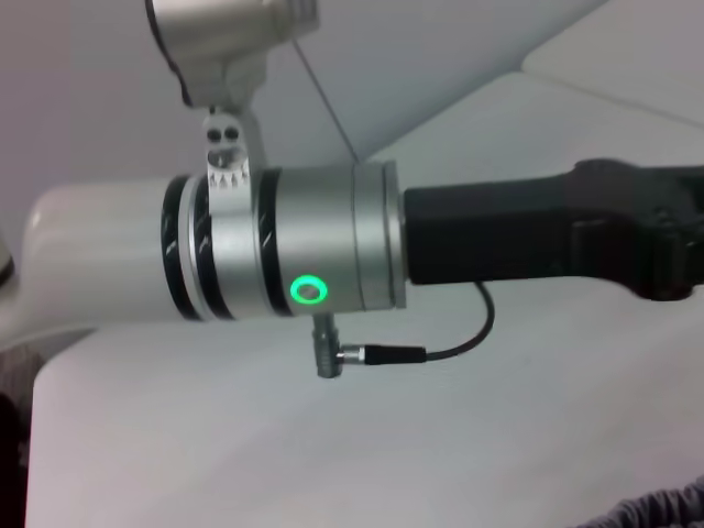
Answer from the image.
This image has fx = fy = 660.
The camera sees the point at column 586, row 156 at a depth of 0.54m.
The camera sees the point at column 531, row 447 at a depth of 0.37m.
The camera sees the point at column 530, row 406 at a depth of 0.39m.
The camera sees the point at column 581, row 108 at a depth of 0.60m.
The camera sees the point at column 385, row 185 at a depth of 0.24m.
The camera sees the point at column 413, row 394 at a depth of 0.43m.
